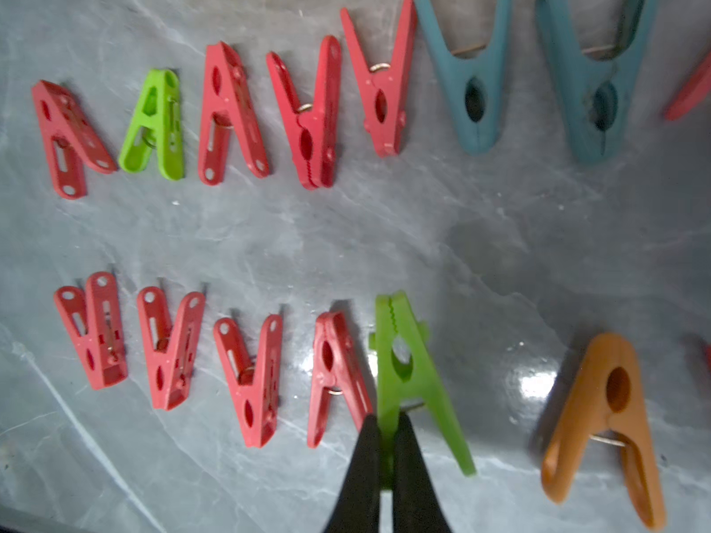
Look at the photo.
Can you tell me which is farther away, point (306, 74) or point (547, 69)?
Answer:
Point (306, 74)
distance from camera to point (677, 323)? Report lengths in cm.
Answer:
10 cm
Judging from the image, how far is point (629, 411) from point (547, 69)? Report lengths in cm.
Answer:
11 cm
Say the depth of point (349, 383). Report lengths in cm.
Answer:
12 cm
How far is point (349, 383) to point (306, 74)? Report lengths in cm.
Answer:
12 cm
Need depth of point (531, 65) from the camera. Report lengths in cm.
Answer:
10 cm
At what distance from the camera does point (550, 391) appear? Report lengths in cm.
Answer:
11 cm
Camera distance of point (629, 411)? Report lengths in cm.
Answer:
9 cm
